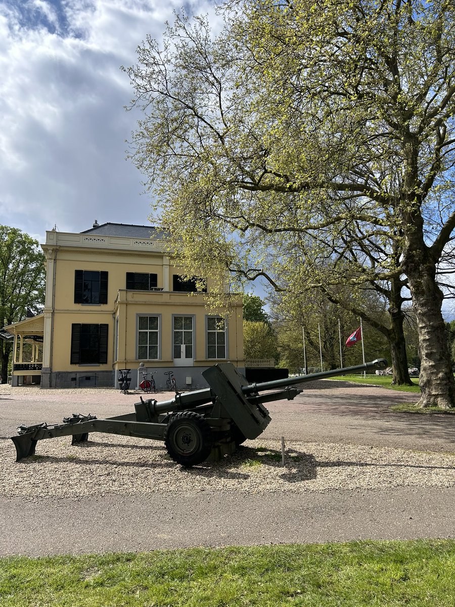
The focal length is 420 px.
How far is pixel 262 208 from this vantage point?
13414mm

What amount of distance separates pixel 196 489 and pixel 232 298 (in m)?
16.9

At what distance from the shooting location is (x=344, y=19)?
940 centimetres

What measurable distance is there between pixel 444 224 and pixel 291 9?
8469 millimetres

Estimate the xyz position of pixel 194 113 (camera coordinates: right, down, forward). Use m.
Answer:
(-1.07, -6.16, 13.59)

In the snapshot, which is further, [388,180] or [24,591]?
[388,180]

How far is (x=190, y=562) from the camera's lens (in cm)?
311

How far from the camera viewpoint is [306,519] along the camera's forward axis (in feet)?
13.1

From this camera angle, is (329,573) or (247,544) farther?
(247,544)

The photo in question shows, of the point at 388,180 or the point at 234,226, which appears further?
the point at 234,226

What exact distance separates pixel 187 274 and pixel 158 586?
15.4 m

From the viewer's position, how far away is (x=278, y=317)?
48219mm

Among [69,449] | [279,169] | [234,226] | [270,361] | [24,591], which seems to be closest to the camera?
[24,591]

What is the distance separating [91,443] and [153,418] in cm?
190

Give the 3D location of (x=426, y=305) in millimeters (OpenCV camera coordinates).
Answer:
(5881, 67, 12414)

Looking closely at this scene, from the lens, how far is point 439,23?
8.99m

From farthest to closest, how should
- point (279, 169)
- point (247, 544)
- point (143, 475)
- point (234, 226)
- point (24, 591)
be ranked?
point (234, 226), point (279, 169), point (143, 475), point (247, 544), point (24, 591)

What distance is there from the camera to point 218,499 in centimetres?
462

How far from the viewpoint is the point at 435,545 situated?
133 inches

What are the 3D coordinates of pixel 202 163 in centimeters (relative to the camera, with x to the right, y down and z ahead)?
(-73, -411, 1229)

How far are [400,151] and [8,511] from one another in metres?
10.9

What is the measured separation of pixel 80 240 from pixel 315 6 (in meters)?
22.3

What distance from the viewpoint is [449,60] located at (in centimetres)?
959
